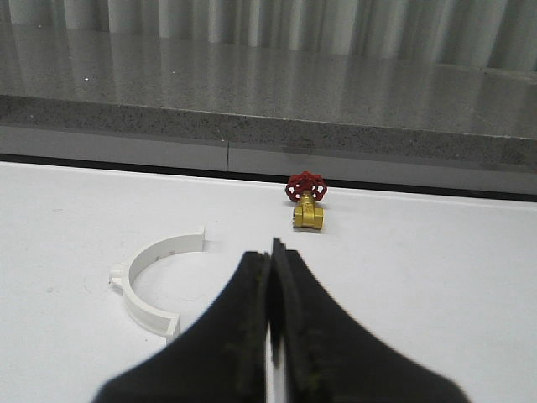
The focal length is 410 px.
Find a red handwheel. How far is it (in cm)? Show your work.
Location: (300, 182)
Edge pixels: (286, 187), (325, 185)
Size in pixels = √((325 - 286)² + (187 - 185)²) = 39 px
Actual size ≈ 5.0 cm
Depth = focal length × actual size / size in pixels = 410 × 5.0 / 39 = 52.6 cm
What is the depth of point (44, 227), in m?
0.45
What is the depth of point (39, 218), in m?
0.46
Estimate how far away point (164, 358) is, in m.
0.07
